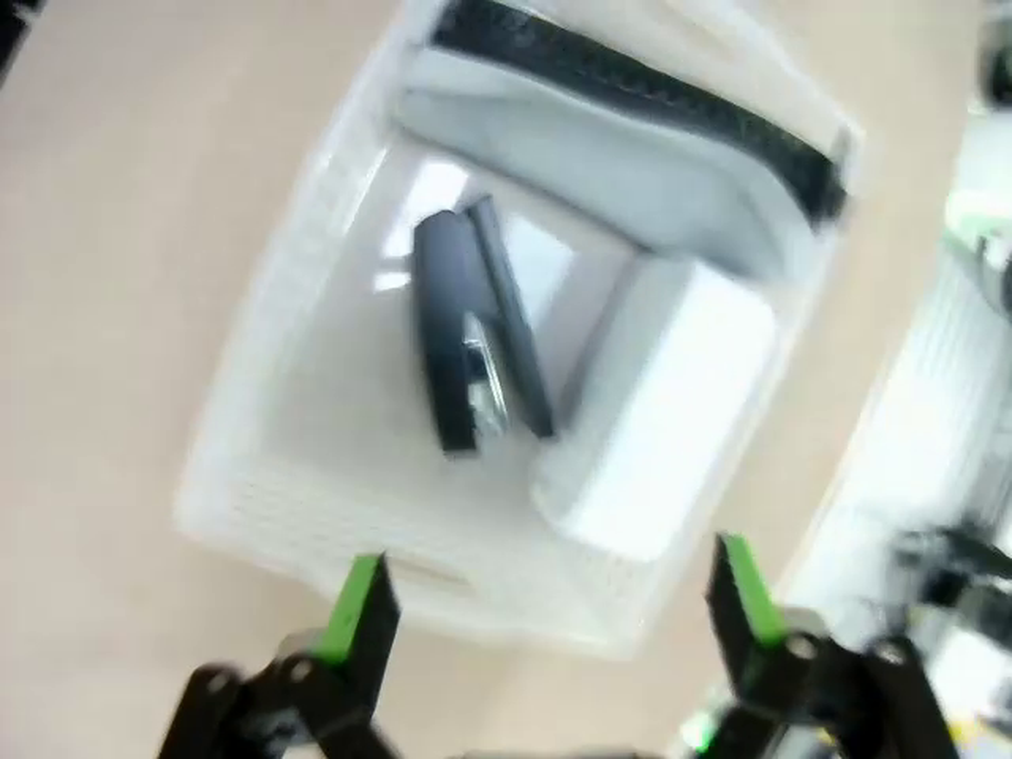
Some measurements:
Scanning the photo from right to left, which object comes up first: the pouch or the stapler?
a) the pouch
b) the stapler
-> a
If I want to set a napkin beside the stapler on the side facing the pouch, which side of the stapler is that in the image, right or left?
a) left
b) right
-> b
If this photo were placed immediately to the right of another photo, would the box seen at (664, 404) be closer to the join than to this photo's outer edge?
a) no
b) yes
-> a
